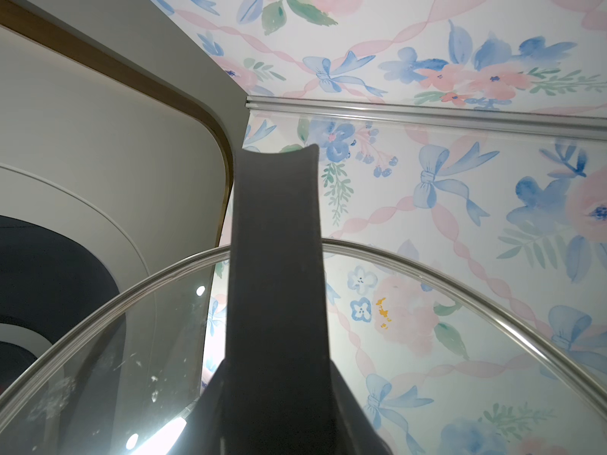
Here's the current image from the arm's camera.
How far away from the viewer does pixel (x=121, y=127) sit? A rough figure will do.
39 inches

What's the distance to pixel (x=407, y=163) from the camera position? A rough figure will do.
26 inches

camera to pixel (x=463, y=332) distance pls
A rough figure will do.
24 inches

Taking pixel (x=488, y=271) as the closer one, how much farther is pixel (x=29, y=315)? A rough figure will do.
14 inches

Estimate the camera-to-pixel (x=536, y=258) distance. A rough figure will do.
23 inches

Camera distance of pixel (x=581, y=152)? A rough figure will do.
22 inches

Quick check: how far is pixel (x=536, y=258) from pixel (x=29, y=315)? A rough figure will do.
68 inches

